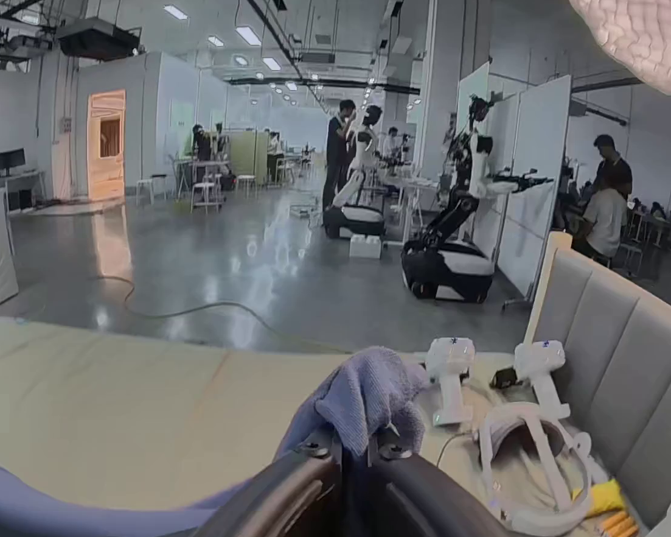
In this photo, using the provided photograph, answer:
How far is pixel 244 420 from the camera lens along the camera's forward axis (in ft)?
2.25

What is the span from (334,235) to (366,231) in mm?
405

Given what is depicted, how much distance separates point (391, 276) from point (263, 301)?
3.814 feet

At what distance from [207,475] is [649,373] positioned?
2.790ft

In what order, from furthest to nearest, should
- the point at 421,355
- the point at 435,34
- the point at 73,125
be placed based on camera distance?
the point at 73,125
the point at 435,34
the point at 421,355

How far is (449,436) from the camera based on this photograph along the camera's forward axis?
65.8cm

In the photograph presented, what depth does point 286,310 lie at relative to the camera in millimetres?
2281

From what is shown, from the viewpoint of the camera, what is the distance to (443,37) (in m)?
4.70

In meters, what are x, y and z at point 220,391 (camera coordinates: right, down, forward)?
(-0.280, 0.291, 0.771)

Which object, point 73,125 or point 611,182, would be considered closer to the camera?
point 611,182

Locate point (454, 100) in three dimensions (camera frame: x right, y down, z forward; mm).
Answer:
(1900, -2776, 5017)

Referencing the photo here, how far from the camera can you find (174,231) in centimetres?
402.8

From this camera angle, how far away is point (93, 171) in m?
5.97

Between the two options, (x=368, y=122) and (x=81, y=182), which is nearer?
(x=368, y=122)

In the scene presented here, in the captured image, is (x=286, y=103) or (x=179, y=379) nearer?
(x=179, y=379)

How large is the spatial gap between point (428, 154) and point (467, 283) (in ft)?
11.56

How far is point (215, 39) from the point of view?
6.01m

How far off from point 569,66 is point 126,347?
777.8cm

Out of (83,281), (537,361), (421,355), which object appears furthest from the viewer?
(83,281)

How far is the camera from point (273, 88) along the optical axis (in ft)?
20.77

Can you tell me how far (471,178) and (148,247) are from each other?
322.8 centimetres

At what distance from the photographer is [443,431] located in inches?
26.45

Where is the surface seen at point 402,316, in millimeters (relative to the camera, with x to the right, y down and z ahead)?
(448, 321, 2273)
